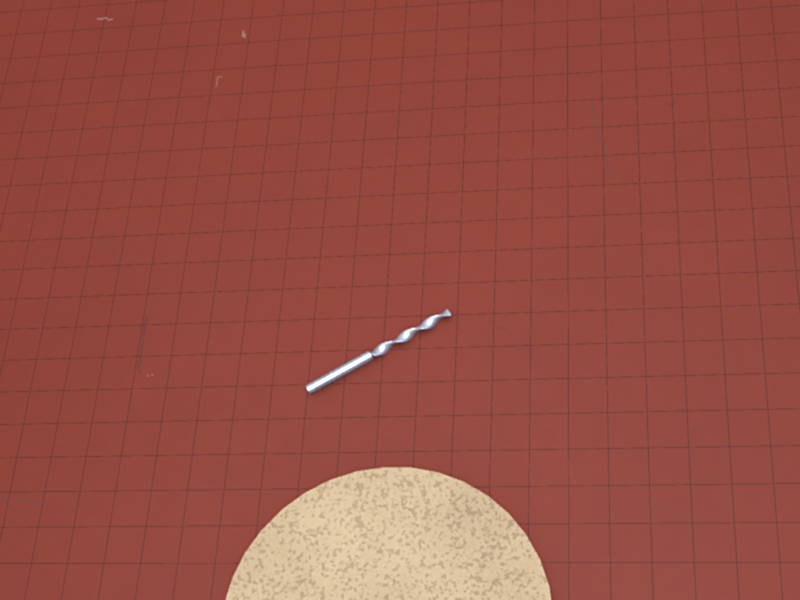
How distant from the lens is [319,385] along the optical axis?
44.9 centimetres

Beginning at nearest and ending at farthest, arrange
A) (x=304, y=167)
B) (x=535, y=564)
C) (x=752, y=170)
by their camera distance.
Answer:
(x=535, y=564), (x=752, y=170), (x=304, y=167)

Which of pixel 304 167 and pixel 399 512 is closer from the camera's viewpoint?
pixel 399 512

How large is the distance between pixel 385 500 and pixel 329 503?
1.7 cm

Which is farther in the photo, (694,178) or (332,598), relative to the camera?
(694,178)

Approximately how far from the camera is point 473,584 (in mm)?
408

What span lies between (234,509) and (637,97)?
0.196 meters

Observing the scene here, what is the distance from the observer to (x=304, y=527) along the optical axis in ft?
1.396

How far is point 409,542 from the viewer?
418 millimetres

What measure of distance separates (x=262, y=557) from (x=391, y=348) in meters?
0.079

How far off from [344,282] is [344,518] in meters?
0.085

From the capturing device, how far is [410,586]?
41.1 centimetres

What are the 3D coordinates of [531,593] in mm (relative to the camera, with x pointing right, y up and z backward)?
(38, -84, -404)

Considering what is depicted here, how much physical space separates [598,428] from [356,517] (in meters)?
0.078

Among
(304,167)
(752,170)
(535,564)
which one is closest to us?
(535,564)

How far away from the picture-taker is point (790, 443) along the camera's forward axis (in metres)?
0.417

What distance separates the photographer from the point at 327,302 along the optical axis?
468 millimetres

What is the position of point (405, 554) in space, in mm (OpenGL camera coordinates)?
(2, -75, -416)

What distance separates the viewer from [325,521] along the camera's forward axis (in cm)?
42.5

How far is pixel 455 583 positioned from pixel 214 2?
0.253 metres

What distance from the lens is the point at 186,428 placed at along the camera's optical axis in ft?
1.488

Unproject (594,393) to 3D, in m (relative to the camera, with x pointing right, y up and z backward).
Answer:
(0.060, -0.029, -0.435)

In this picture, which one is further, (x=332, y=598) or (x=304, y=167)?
(x=304, y=167)
